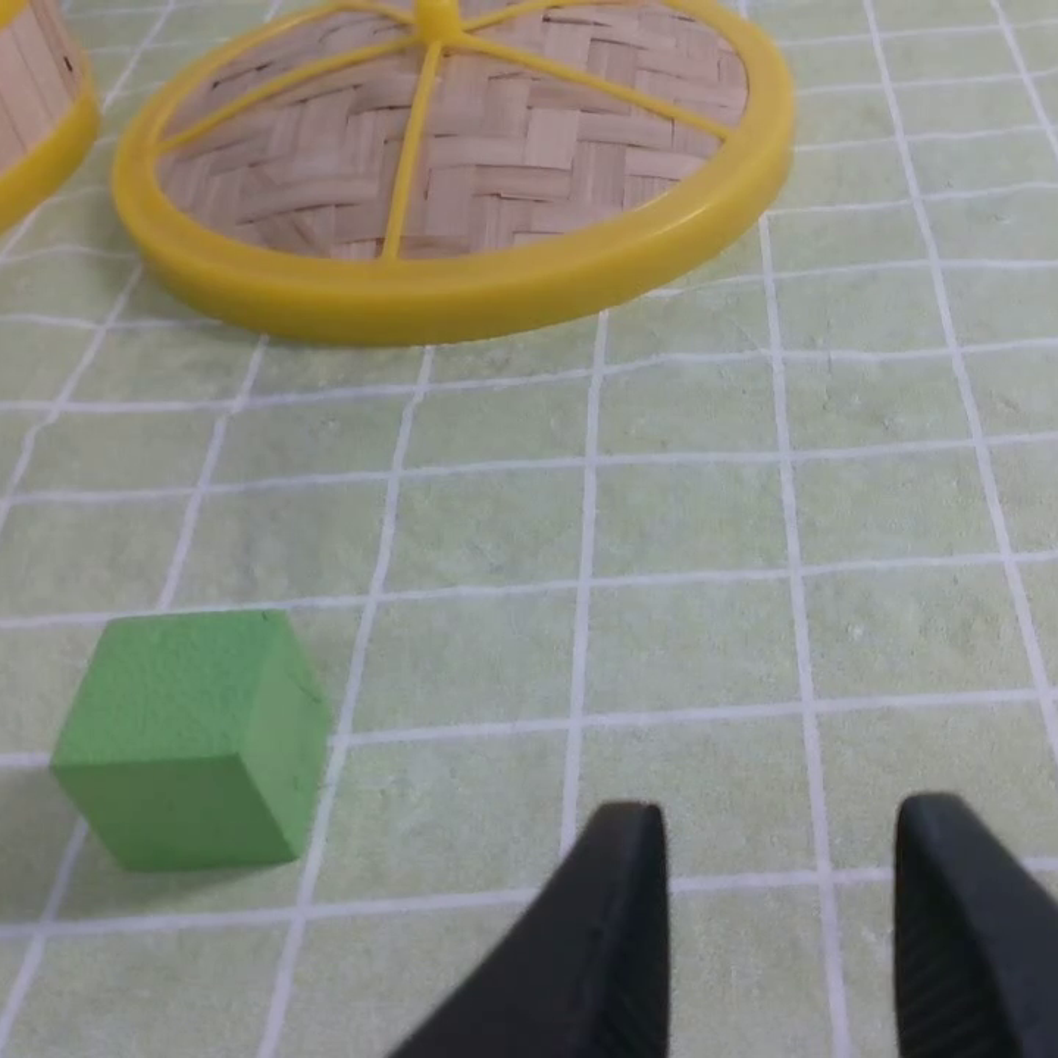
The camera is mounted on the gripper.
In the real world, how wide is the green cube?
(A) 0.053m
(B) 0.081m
(A)
